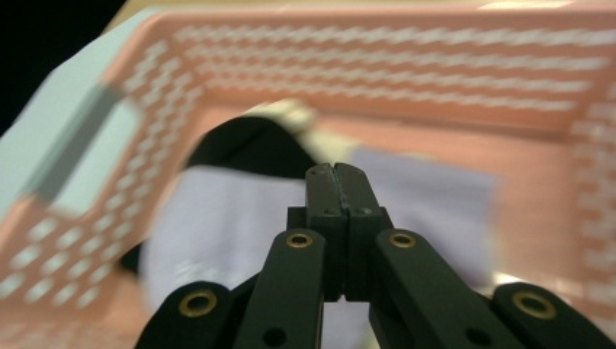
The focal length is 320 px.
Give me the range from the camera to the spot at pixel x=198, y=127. 26.8 centimeters.
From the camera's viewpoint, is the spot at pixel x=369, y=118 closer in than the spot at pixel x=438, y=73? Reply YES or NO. NO.
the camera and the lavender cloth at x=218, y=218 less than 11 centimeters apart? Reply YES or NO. NO.
